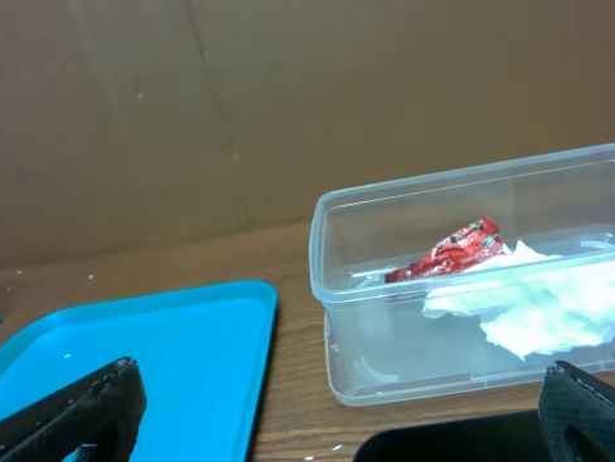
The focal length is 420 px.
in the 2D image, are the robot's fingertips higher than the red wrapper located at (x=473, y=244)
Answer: No.
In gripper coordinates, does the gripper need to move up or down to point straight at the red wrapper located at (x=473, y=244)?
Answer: You'd move down.
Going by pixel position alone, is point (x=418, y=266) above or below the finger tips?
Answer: In the frame, point (x=418, y=266) is above the finger tips.
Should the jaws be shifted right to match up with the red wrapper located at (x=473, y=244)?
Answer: Yes
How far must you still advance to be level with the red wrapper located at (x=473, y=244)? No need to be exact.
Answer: 30 centimetres in the pointing direction.
